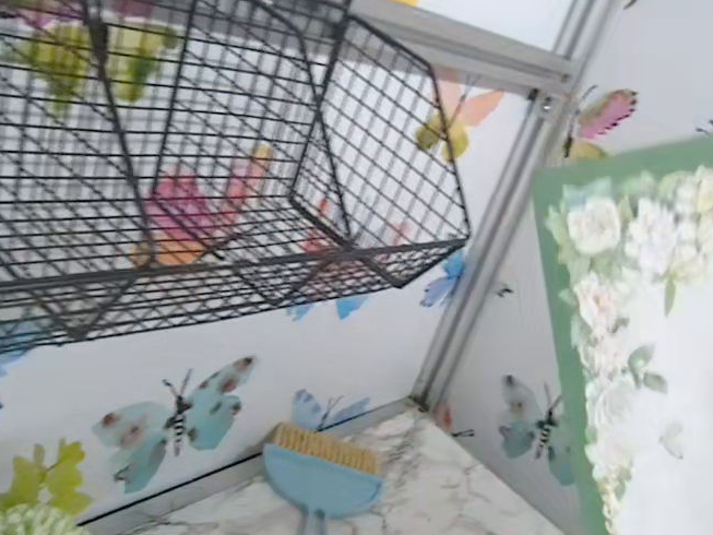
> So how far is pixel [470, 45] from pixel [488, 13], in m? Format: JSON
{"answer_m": 0.054}
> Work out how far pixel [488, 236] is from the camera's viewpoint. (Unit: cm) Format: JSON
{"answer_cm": 81.8}
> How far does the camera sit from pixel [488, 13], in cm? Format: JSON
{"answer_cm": 64.5}
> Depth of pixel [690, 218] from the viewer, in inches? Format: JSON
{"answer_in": 7.3}
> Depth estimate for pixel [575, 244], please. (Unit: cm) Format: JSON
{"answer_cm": 19.0}
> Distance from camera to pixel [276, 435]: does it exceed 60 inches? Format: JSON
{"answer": false}
